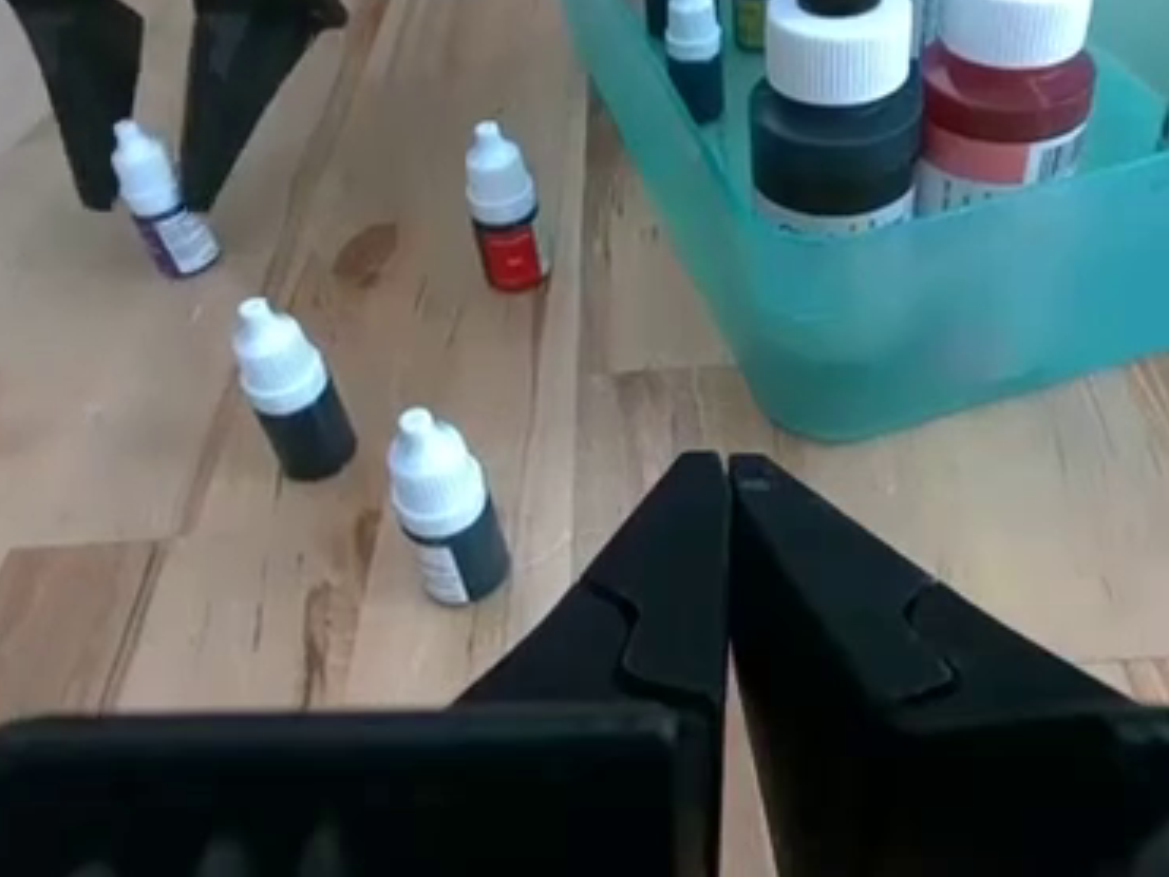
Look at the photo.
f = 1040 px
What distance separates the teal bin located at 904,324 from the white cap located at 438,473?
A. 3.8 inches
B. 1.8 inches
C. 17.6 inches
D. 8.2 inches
A

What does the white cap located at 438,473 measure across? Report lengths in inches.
0.7 inches

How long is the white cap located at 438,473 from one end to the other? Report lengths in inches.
0.9 inches

